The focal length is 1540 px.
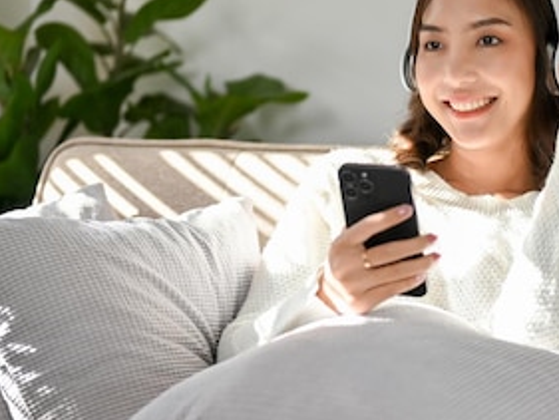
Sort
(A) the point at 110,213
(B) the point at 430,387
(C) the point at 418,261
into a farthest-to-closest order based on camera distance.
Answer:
(A) the point at 110,213 > (C) the point at 418,261 > (B) the point at 430,387

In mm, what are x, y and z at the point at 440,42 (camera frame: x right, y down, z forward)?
(215, -223, 2043)

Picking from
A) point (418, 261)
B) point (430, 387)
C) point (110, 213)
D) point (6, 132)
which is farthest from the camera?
point (6, 132)

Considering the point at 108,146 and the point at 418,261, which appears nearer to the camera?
the point at 418,261

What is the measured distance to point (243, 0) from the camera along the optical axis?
364 centimetres

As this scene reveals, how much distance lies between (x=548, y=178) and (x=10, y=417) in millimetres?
726

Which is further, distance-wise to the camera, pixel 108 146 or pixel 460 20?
pixel 108 146

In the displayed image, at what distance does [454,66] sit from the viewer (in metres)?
2.00

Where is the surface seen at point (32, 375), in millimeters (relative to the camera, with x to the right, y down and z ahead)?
(-289, 194, 1833)

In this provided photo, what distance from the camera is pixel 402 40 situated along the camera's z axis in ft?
11.3

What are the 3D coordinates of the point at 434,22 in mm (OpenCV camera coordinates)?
(207, -250, 2041)

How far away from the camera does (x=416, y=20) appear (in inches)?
82.3

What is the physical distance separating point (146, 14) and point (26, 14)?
1.67 feet

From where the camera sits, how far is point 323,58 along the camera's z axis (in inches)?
139

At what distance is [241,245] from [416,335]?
55cm

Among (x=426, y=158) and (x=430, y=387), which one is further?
(x=426, y=158)

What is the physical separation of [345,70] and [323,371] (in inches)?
81.3

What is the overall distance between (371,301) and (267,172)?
49 cm

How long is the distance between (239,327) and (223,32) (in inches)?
72.1

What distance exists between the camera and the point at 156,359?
73.5 inches

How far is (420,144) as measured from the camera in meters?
2.14

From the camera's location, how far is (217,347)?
1.97 m

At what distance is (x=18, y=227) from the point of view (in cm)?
191
